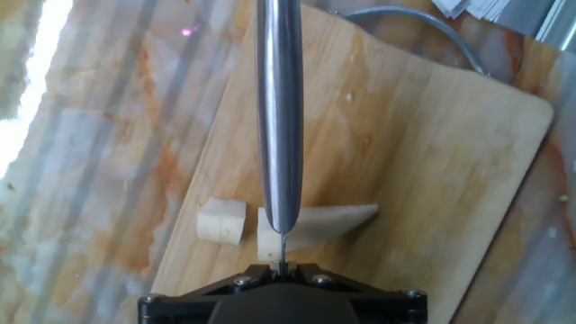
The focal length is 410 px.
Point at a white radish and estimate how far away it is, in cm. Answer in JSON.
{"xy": [220, 219], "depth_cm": 29.3}
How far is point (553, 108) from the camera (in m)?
0.32
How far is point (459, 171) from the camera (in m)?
0.32
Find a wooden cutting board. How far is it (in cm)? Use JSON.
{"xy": [420, 148], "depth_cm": 31.2}
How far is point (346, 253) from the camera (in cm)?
32.7
